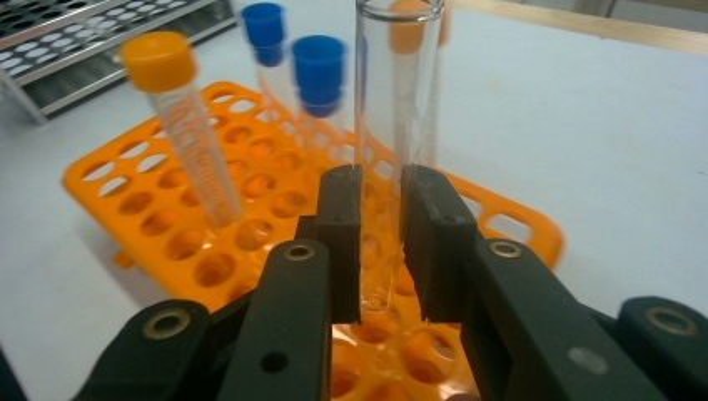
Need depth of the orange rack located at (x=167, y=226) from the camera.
Around 17.6 cm
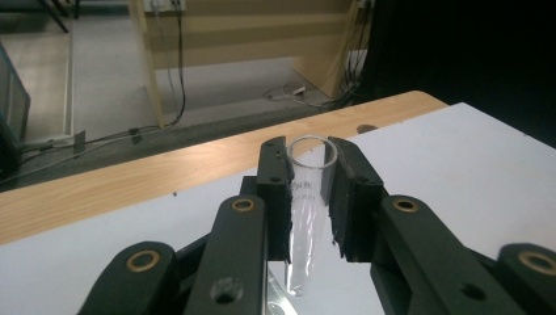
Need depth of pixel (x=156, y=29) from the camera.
Around 126.9 cm
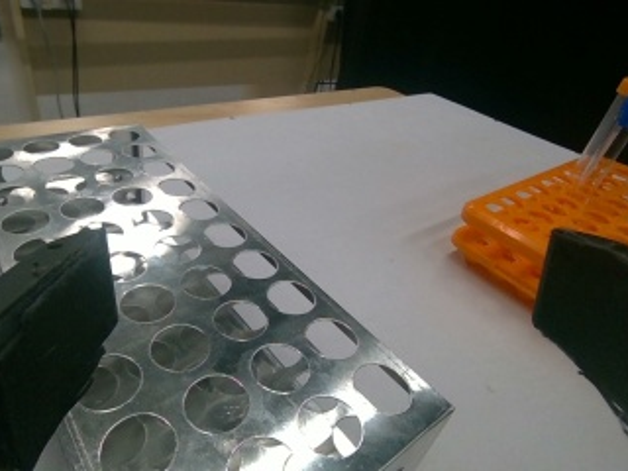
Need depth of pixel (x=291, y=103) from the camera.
Around 64.6 cm
